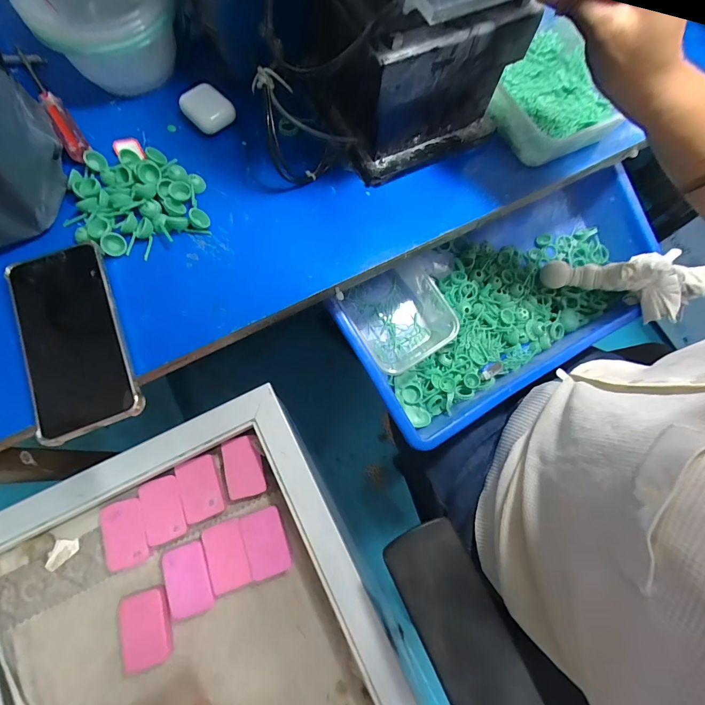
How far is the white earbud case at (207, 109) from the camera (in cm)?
37.2
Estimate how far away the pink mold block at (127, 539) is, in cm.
42.1
